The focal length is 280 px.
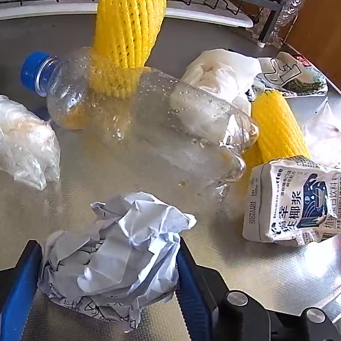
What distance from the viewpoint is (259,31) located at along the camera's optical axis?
1.255 feet

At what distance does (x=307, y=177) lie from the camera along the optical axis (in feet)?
0.562

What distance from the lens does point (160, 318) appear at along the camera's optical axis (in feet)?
0.452

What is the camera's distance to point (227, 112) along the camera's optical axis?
15.4 cm

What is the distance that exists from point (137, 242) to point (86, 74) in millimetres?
108

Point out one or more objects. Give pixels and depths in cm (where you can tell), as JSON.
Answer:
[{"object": "crumpled white paper ball", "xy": [117, 255], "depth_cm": 9.2}, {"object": "white bag", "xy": [220, 74], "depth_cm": 20.9}, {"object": "crushed milk carton", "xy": [295, 200], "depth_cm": 17.2}, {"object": "blue cap", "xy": [35, 71], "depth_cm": 16.6}, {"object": "clear plastic bag", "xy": [10, 136]}]

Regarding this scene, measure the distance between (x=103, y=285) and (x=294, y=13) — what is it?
451 millimetres

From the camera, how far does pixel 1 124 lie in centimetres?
13.9

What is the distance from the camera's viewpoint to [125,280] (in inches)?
3.61

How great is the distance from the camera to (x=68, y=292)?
91mm

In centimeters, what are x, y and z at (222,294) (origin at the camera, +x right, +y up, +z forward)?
(1.8, -4.0, 8.4)

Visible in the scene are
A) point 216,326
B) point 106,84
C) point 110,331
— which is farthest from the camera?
point 106,84

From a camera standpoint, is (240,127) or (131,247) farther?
(240,127)

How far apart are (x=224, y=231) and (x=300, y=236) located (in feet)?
0.185

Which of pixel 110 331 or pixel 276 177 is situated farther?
pixel 276 177

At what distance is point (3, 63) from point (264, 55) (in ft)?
1.118

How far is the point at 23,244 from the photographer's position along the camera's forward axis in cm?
13.6

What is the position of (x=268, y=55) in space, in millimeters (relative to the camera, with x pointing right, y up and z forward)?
(154, 168, 378)
